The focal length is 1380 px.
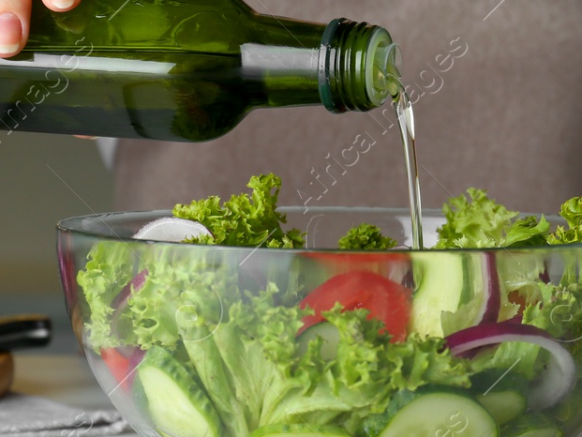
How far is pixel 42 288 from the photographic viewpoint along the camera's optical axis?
2843 mm

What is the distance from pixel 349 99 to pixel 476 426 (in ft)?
0.63

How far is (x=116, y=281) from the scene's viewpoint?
668 millimetres

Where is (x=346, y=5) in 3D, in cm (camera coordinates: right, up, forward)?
(5, 20, 130)

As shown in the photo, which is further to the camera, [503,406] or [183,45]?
[183,45]

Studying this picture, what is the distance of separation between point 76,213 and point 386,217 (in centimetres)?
205

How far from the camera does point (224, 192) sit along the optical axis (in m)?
1.32

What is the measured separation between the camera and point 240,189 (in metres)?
1.31

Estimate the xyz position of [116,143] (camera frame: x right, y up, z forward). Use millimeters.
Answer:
(-173, 75, 1383)

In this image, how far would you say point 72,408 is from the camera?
3.12ft

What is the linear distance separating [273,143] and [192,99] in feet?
1.65

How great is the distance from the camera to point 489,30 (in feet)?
4.21

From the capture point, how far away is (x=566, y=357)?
64cm

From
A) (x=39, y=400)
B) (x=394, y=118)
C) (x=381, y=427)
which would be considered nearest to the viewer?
(x=381, y=427)

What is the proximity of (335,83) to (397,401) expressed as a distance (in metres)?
0.19

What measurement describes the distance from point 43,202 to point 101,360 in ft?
7.51

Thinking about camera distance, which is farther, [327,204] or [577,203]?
[327,204]

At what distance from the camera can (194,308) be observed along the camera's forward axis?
2.06 feet

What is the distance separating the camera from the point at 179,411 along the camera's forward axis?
2.18 ft

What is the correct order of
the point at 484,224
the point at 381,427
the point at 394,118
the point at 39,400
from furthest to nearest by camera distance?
the point at 394,118, the point at 39,400, the point at 484,224, the point at 381,427

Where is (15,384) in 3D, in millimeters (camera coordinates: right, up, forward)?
(-208, -125, 1073)
